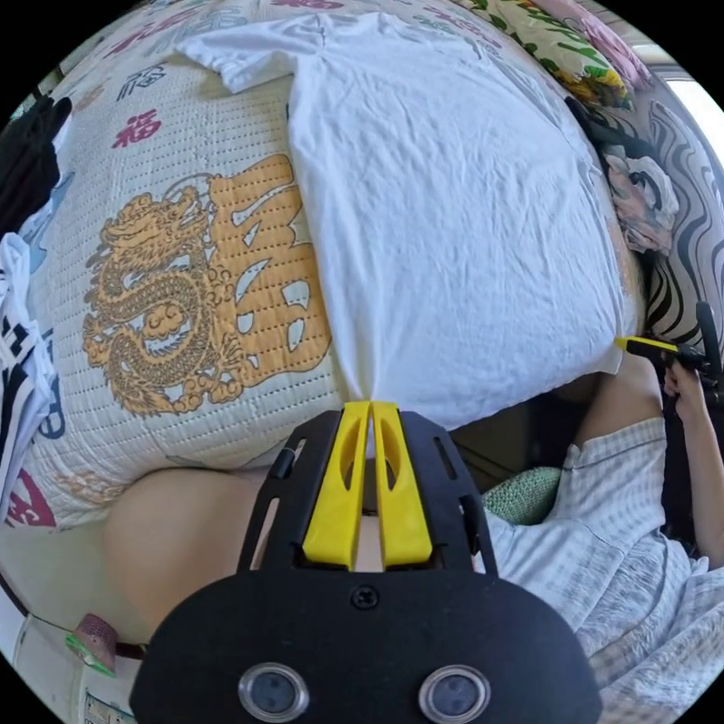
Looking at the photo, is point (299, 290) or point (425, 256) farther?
point (425, 256)

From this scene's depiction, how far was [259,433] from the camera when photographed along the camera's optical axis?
20.3 centimetres

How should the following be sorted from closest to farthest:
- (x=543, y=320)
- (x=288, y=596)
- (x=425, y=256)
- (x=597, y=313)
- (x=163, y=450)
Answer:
(x=288, y=596) < (x=163, y=450) < (x=425, y=256) < (x=543, y=320) < (x=597, y=313)

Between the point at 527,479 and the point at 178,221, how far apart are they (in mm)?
529

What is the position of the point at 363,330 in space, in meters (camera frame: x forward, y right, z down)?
(0.219, 0.001, -0.027)

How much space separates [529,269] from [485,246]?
0.085 meters

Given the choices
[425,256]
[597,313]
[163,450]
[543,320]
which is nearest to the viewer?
[163,450]

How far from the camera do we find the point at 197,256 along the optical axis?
17.6cm

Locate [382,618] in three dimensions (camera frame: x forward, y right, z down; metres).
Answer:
(0.035, 0.003, 0.051)

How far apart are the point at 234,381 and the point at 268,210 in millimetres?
145

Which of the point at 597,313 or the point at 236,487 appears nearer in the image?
the point at 236,487

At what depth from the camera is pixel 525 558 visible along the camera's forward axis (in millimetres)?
197

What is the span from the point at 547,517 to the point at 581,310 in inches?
13.94

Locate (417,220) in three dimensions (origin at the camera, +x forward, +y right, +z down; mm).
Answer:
(234, 53, -142)

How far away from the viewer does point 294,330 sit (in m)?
0.201

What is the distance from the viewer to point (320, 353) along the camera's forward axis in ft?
0.684

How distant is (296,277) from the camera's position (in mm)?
201

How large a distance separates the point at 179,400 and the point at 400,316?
201mm

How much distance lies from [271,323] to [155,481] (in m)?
0.193

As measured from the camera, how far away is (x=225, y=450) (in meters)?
0.199

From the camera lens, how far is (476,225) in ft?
0.842

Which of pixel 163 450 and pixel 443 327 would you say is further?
pixel 443 327

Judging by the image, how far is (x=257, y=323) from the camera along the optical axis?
19.2 cm
